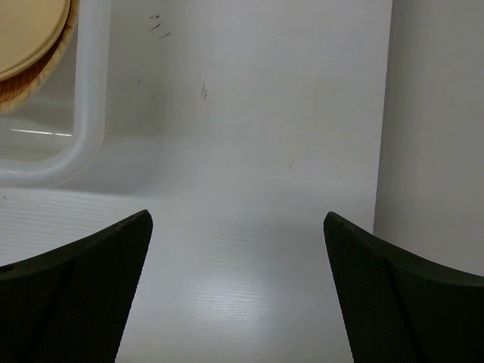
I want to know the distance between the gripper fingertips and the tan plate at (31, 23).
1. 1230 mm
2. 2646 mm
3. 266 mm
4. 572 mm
3
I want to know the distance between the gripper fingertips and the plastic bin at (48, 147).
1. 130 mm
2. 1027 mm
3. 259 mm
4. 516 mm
3
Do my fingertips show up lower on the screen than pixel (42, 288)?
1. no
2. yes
1
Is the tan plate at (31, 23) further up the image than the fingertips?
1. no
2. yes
2
